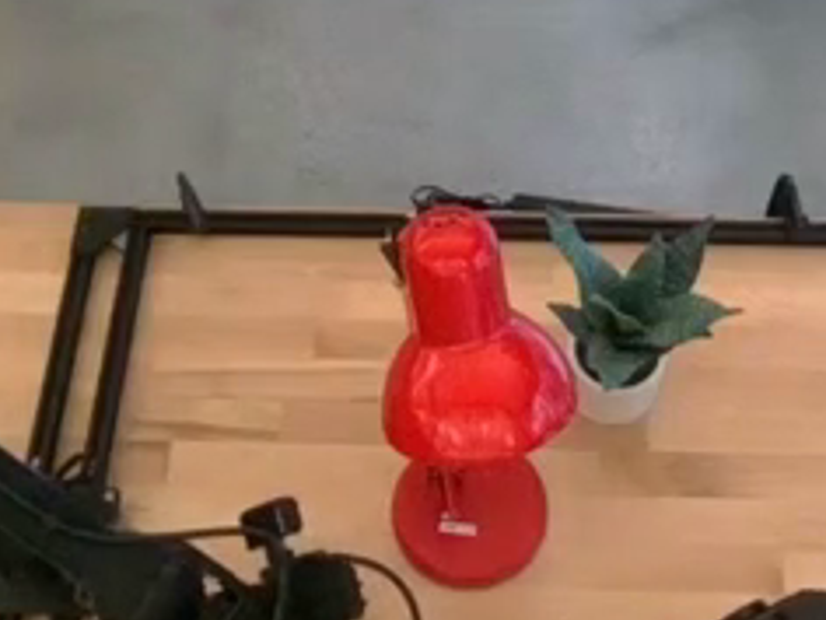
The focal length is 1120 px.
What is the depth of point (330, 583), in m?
0.85
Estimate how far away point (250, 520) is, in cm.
91.8
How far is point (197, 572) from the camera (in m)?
0.77
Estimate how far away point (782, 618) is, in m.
0.58
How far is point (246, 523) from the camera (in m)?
0.92
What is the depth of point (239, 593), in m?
0.79
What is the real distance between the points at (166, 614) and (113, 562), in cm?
5.1
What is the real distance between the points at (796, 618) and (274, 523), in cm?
46.9
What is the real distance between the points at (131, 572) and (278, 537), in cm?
16.8
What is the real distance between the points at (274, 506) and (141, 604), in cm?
17.3
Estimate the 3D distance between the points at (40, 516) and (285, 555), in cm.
24.2
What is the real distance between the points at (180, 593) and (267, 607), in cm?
10.4
